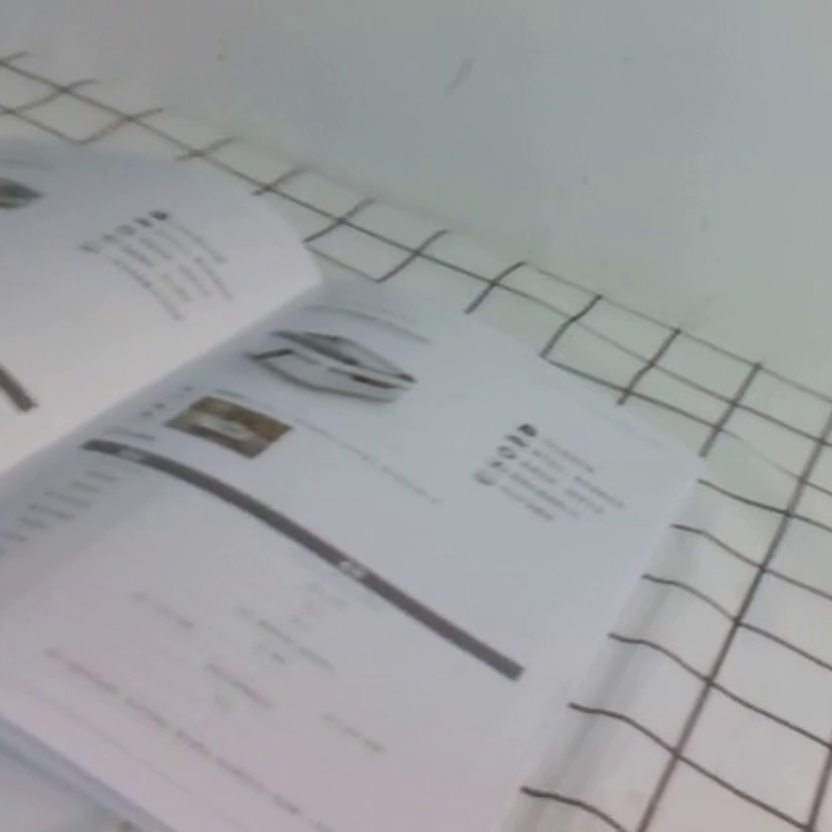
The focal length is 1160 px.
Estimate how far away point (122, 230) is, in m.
0.52
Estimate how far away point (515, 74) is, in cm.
60.2
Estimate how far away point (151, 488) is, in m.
0.40
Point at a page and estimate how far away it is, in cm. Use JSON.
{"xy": [309, 596], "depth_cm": 38.1}
